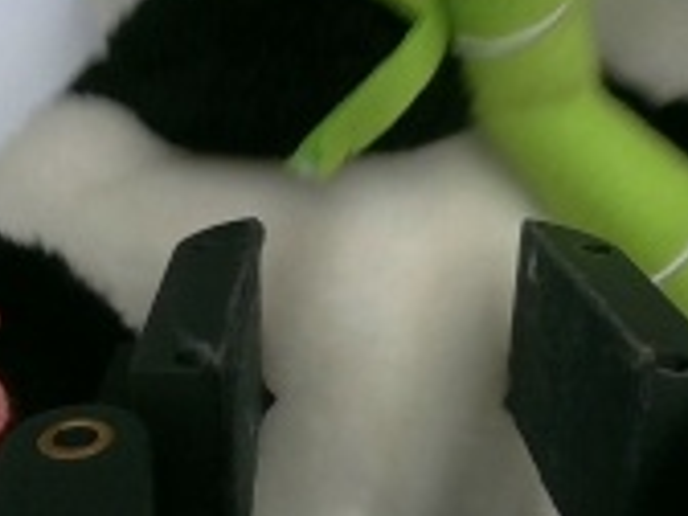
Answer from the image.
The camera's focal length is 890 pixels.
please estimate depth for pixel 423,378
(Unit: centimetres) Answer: 11.1 centimetres.
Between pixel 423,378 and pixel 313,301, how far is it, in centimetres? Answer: 1.7 centimetres.
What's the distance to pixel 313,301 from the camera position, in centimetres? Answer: 11.6 centimetres.
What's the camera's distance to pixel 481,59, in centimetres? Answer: 12.7 centimetres.
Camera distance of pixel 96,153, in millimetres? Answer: 136 millimetres.
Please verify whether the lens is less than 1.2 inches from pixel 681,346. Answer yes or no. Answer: No.
